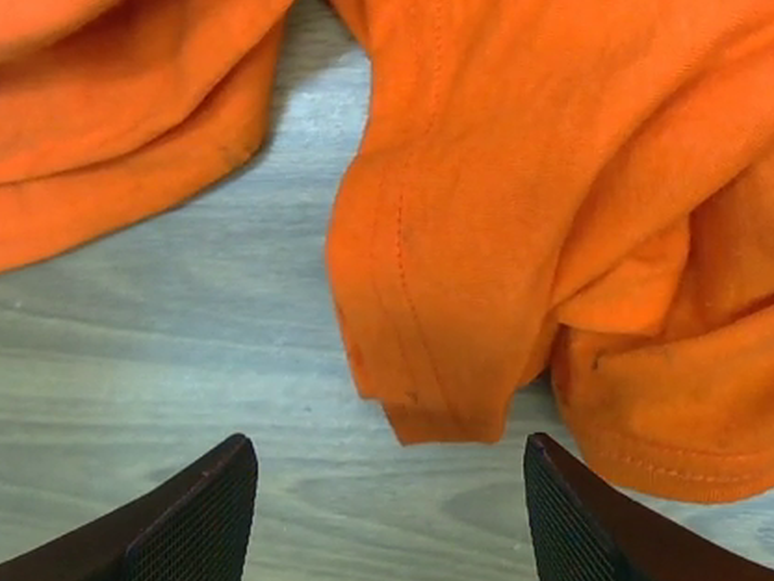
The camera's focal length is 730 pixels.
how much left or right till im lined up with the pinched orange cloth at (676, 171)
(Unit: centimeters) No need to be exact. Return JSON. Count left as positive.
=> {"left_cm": -5}
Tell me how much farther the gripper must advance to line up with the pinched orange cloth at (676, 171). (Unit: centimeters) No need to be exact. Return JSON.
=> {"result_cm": 3}
